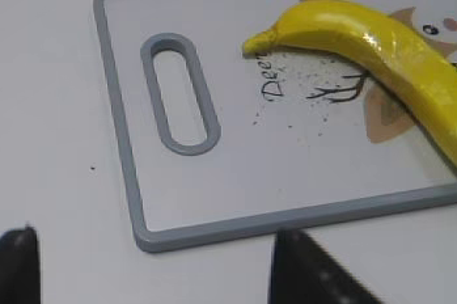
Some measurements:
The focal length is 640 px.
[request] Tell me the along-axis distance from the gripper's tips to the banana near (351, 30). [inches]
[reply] 12.8in.
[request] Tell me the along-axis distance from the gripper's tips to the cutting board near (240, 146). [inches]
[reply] 10.9in.
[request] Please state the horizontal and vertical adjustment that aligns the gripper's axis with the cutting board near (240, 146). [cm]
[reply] Right 5.8cm; down 9.5cm.
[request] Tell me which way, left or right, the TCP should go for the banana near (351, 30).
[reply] Right.
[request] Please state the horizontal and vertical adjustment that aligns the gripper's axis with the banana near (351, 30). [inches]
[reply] Right 5.4in; down 1.2in.
